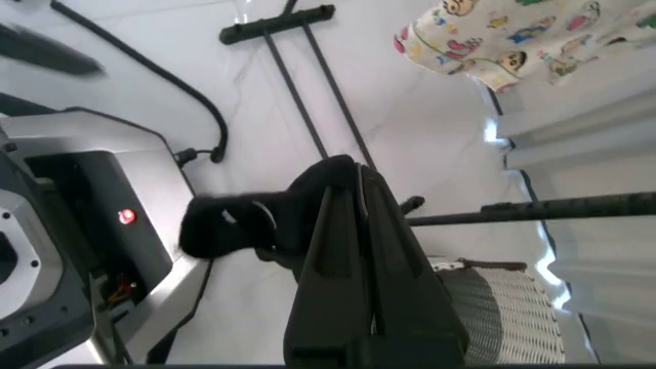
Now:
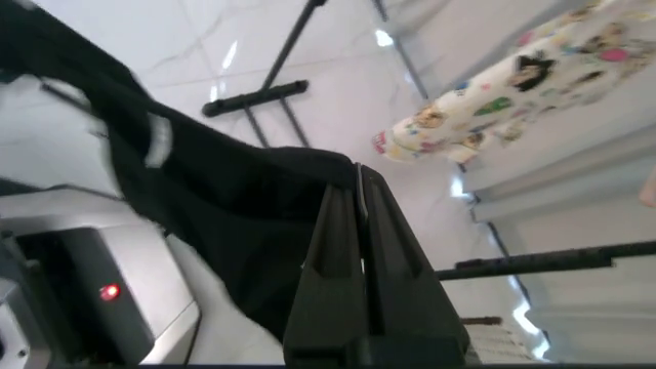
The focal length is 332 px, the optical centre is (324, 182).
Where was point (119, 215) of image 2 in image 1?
[134, 141]
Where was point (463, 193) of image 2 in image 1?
[497, 138]
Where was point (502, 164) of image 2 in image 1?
[545, 106]
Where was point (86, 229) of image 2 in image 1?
[101, 152]
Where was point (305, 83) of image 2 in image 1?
[331, 8]
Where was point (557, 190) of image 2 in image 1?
[605, 136]
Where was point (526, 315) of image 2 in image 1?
[550, 266]
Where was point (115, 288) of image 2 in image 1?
[131, 213]
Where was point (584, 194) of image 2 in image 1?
[638, 141]
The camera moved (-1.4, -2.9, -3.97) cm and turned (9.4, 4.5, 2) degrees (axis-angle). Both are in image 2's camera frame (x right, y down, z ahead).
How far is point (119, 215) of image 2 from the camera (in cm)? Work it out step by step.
In image 1: (134, 141)
Lens distortion: small
With the camera's turn undone = (134, 141) rotated by (-9.4, -4.5, -2) degrees = (98, 202)
Disparity in x = 98 - 119 = -21 px
Pixels from centre = 98 - 324 = -226 px
Depth = (focal length × move right - pixels from centre × move ahead) / disparity = (332 × (-1.4) - (-226) × (-3.97)) / (-21) = (-464.8 - 897.22) / (-21) = -1362.02 / (-21) = 64.9 cm
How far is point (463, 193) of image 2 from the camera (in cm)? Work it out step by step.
In image 1: (497, 138)
Lens distortion: small
With the camera's turn undone = (497, 138) rotated by (-9.4, -4.5, -2) degrees = (463, 188)
Disparity in y = 188 - 193 = -5 px, too small to triangulate
Estimated depth ≈ 144.9 cm
